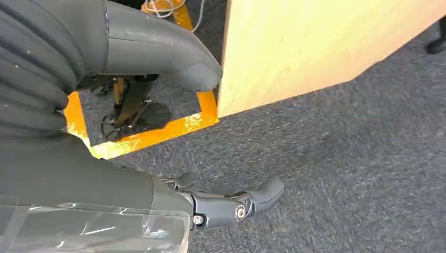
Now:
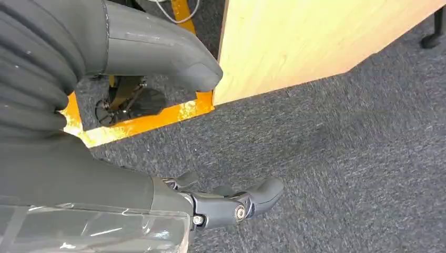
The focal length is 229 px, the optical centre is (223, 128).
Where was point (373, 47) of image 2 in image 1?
[377, 55]
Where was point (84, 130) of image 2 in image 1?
[91, 145]
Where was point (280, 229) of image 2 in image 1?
[289, 242]
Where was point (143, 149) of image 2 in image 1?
[149, 163]
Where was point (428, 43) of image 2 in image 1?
[434, 48]
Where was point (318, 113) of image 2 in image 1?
[324, 123]
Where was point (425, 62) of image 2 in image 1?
[432, 68]
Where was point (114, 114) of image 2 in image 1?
[120, 129]
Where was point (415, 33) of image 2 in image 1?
[421, 39]
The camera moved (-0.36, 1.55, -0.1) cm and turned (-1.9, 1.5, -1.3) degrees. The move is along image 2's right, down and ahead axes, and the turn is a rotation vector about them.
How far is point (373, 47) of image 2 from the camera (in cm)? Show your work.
In image 1: (377, 55)
Lens distortion: small
With the camera's turn undone = (377, 55) rotated by (1.9, -1.5, 1.3) degrees = (372, 51)
Disparity in y = 51 − 47 = 4 px, too small to triangulate
Depth ≈ 69.3 cm
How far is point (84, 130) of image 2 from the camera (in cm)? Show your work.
In image 1: (91, 145)
Lens distortion: small
With the camera's turn undone = (91, 145) rotated by (1.9, -1.5, 1.3) degrees = (83, 134)
Disparity in y = 134 − 130 = 4 px, too small to triangulate
Depth ≈ 73.1 cm
